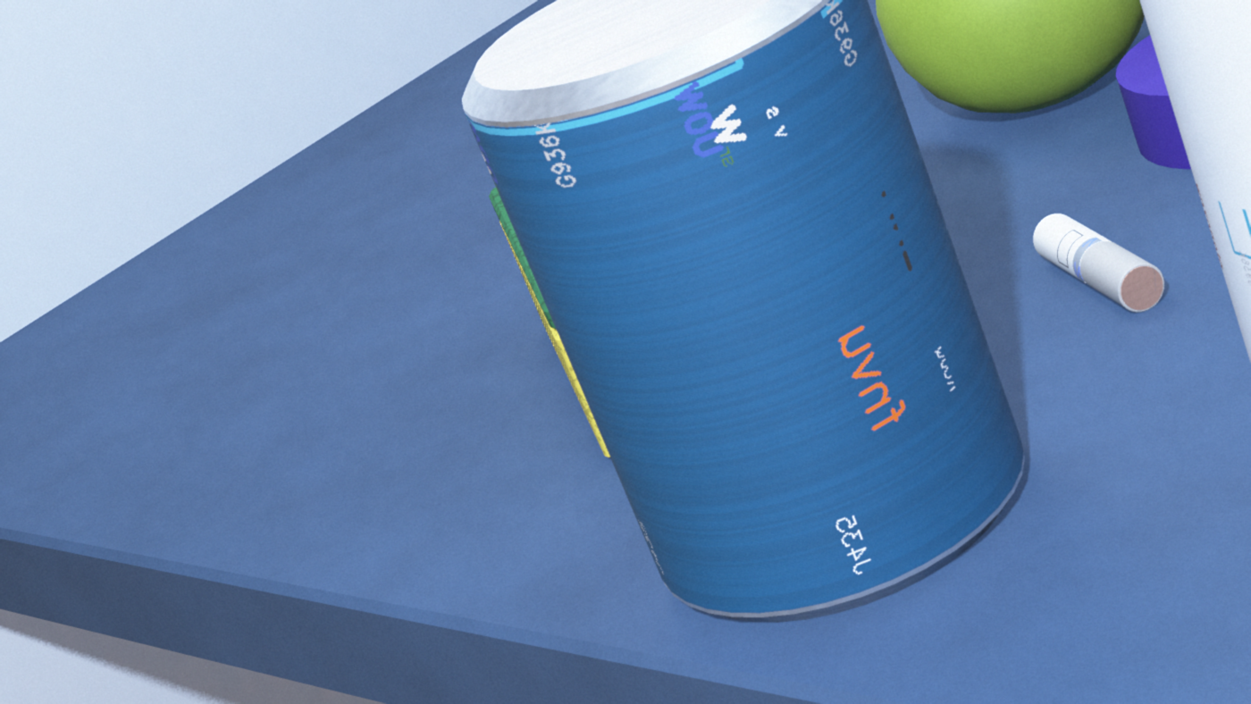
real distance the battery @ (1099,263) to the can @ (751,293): 127 millimeters
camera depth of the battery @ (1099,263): 520 millimeters
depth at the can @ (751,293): 420 millimeters
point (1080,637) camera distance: 413 millimeters
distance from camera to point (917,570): 444 millimeters
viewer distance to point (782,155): 414 millimeters
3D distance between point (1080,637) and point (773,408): 65 millimeters
